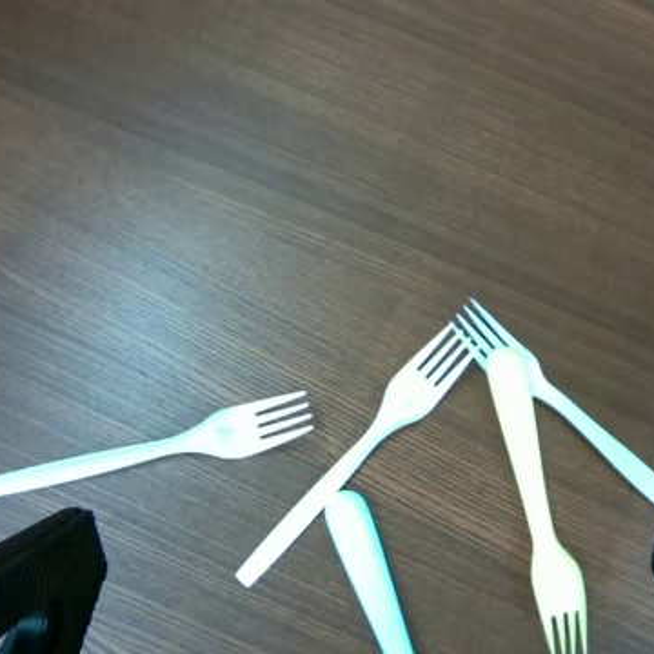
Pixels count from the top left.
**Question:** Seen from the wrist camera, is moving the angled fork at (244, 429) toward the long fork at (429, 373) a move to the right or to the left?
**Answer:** right

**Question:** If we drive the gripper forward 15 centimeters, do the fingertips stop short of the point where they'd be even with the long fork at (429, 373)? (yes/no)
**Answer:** yes

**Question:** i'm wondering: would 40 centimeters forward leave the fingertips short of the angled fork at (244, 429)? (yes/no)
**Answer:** no

